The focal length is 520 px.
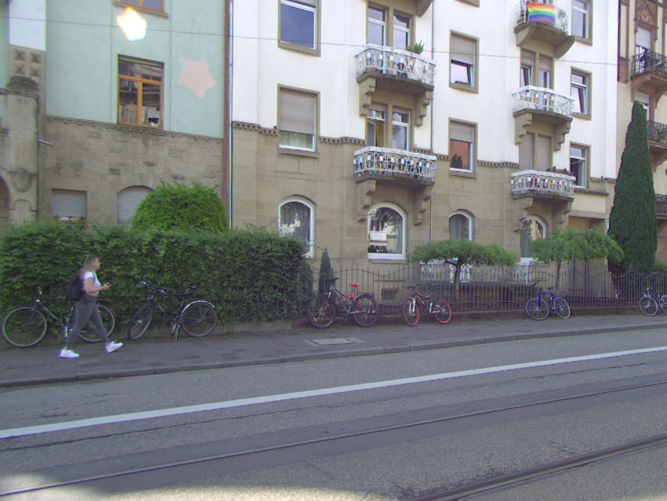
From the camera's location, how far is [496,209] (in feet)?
72.5

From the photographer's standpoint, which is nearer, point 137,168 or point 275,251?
point 275,251

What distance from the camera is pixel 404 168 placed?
18453 mm

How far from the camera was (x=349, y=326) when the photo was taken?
1163 cm

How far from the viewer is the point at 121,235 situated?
10.1 meters

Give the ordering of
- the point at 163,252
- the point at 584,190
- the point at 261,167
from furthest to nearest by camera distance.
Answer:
1. the point at 584,190
2. the point at 261,167
3. the point at 163,252

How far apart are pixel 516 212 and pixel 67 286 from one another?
59.7 feet

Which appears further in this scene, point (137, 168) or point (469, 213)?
point (469, 213)

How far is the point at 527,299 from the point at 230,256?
11.4 m

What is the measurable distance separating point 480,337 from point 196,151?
1055cm

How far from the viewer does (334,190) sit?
18716mm

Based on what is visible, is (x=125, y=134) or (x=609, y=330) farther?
(x=125, y=134)

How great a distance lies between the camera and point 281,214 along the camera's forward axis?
18.6 metres

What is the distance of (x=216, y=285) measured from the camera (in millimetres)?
10869

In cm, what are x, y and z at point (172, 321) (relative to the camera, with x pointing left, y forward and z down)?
(311, 1017, 132)

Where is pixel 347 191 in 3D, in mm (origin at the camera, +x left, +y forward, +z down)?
(-500, 18593, -2041)

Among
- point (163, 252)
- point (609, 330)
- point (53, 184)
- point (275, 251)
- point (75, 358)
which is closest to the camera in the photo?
point (75, 358)

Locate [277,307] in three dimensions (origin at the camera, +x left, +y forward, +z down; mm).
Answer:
(1229, 11497, 1220)

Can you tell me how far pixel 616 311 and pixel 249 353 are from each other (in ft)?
42.6

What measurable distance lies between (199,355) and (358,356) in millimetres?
2582

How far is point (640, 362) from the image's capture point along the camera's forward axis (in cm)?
801

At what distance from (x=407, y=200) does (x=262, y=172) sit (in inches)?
225

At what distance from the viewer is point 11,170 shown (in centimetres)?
1266
